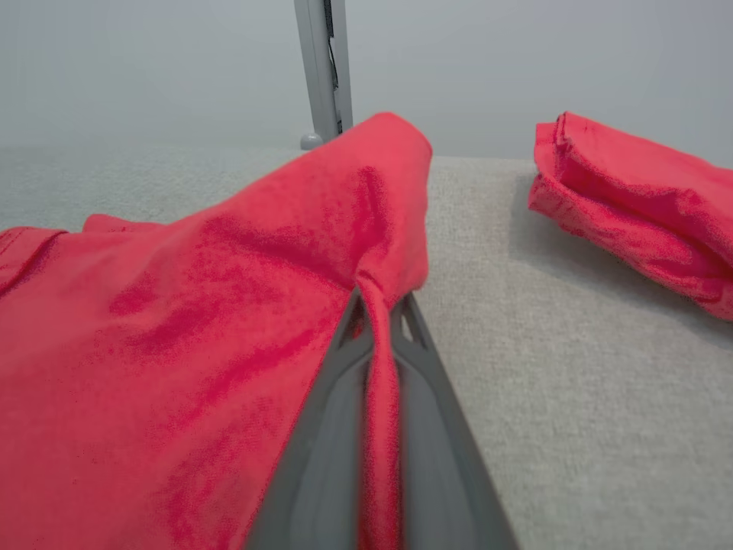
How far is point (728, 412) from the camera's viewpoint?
0.136 m

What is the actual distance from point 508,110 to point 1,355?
22.38 inches

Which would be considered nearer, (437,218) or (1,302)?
(1,302)

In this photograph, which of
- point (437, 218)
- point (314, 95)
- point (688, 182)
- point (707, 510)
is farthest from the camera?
point (314, 95)

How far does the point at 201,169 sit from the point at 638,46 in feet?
1.708

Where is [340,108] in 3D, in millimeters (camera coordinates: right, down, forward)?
(-41, -255, 569)

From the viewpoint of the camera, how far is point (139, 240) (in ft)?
0.581

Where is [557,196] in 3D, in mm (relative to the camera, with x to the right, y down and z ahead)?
(87, -36, 166)

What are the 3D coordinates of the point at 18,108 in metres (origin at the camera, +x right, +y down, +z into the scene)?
(-0.628, -0.301, 0.669)

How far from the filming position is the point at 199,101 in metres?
0.596

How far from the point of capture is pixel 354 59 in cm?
51.1

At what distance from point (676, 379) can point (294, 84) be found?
56.9cm

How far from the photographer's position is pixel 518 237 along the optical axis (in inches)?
8.35

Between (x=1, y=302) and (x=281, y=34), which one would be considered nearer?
(x=1, y=302)

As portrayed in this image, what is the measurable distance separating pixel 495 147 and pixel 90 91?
665 mm

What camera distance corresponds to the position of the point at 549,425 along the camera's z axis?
13.5 centimetres

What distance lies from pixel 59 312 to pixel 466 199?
0.736 ft

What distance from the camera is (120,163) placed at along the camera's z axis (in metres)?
0.304

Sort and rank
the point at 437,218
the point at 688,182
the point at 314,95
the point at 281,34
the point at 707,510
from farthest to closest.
1. the point at 314,95
2. the point at 281,34
3. the point at 437,218
4. the point at 688,182
5. the point at 707,510

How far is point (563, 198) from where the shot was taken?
0.536ft

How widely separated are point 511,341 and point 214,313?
0.406 ft

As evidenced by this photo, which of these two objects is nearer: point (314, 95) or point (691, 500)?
point (691, 500)

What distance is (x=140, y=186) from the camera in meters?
0.268
